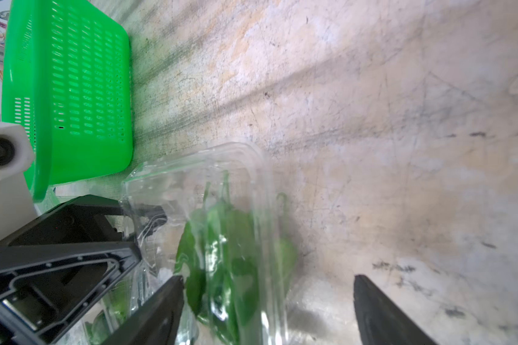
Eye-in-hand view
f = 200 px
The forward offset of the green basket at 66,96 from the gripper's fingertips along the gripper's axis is 166 mm.
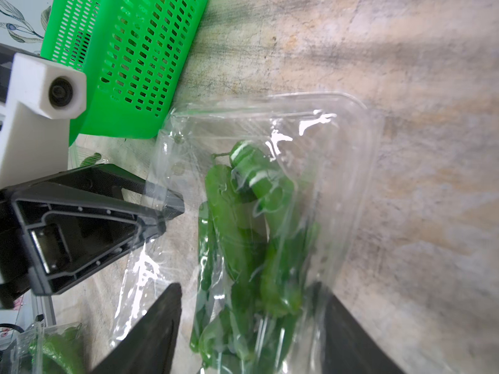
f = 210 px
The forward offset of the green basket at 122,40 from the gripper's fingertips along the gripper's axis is 154 mm.
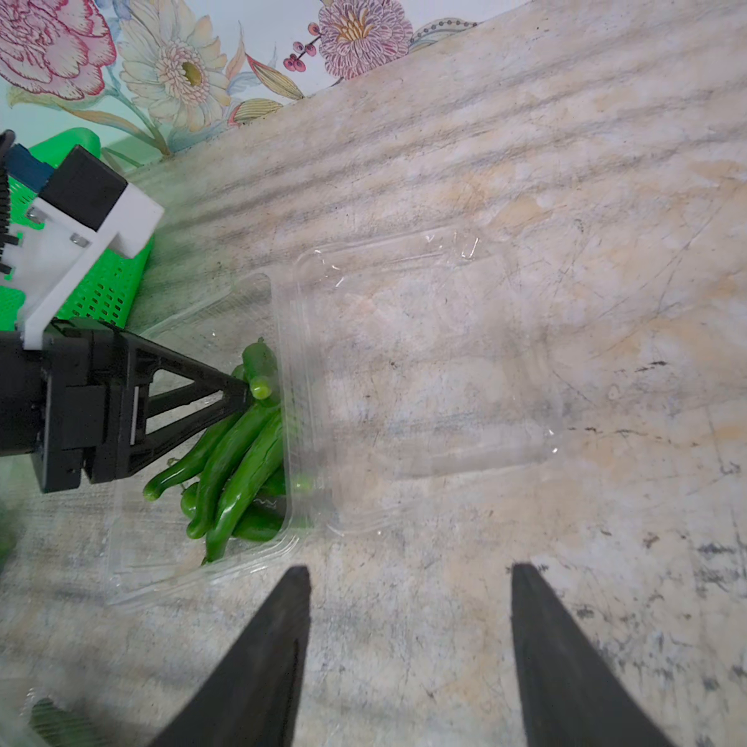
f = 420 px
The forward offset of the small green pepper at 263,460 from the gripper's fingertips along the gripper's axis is 132 mm.
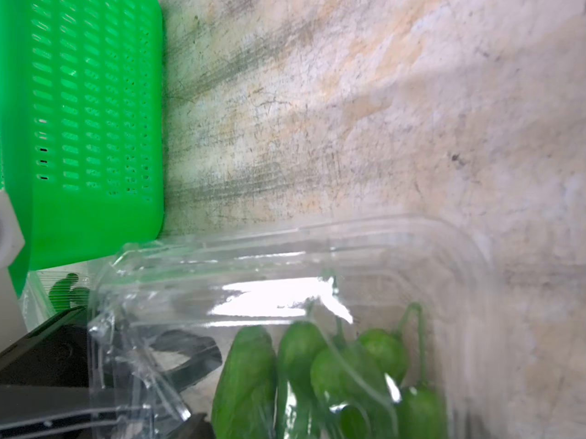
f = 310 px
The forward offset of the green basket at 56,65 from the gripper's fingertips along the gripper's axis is 145 mm.
